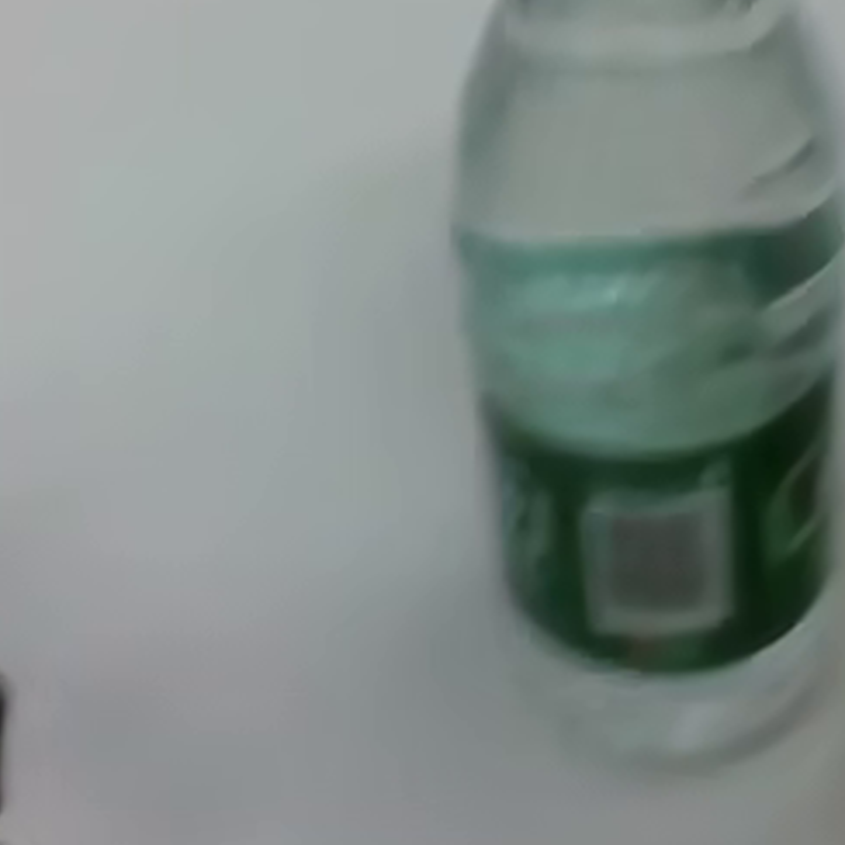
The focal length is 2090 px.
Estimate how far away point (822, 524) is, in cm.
34.2
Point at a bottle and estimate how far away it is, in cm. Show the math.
Position in the image: (649, 209)
Edges: (455, 226), (843, 226)
Size in the image = 843 - 455 = 388 px
Actual size ≈ 5.7 cm
Depth = focal length · actual size / size in the image = 2090 · 5.7 / 388 = 30.7 cm
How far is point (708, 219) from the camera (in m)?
0.291
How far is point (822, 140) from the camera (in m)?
0.299
